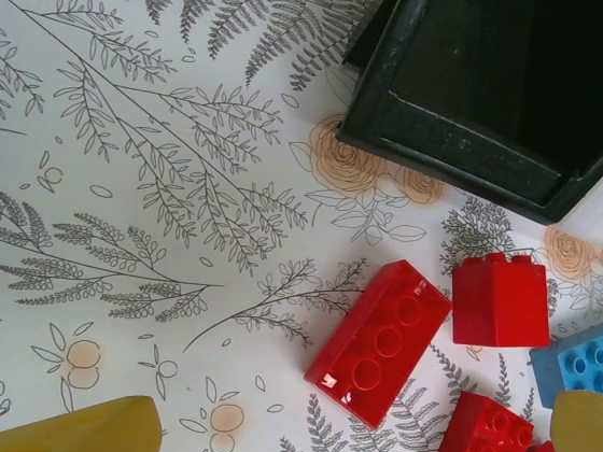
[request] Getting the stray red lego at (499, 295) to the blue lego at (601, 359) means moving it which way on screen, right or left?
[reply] right
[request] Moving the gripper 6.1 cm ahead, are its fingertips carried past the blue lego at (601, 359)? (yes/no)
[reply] no
